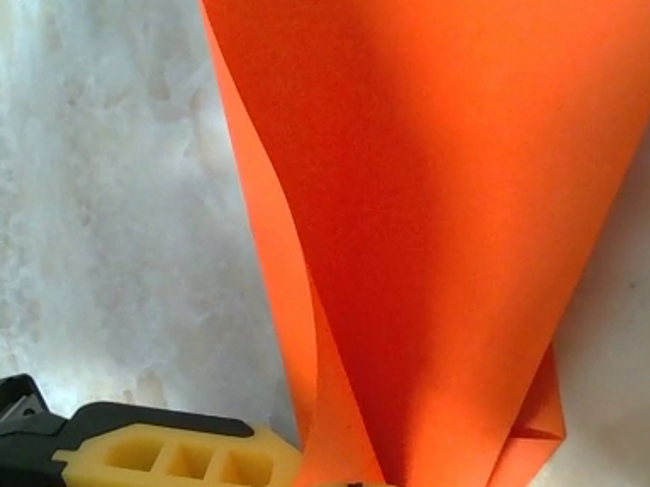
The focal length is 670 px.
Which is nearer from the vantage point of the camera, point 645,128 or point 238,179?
point 645,128

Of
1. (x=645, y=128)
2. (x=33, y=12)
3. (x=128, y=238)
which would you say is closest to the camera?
(x=645, y=128)

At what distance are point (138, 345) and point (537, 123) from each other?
0.184m

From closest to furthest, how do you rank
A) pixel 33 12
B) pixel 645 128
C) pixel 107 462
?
pixel 645 128
pixel 107 462
pixel 33 12

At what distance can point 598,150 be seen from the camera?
0.075 meters

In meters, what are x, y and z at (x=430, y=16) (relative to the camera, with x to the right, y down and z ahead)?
(0.013, -0.028, 0.082)

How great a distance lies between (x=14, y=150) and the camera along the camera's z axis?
0.331 m

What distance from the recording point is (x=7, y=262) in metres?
0.374

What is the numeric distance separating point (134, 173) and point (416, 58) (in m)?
0.148

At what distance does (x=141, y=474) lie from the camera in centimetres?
12.8

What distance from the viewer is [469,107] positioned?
0.267 feet

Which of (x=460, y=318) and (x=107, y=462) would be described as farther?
(x=107, y=462)

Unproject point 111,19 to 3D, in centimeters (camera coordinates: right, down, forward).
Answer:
(-6.7, -7.0, 21.4)

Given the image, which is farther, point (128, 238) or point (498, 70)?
point (128, 238)

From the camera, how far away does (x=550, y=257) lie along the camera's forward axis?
0.080 meters

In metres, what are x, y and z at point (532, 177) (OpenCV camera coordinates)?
(0.025, -0.008, 0.078)

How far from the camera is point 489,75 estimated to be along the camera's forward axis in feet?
0.259

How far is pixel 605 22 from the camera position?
0.071 m

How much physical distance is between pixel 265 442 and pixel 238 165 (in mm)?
62

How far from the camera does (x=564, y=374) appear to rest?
0.096 m

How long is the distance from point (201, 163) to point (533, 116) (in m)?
0.116

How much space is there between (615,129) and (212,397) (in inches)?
5.65

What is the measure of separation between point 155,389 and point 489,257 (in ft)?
0.549
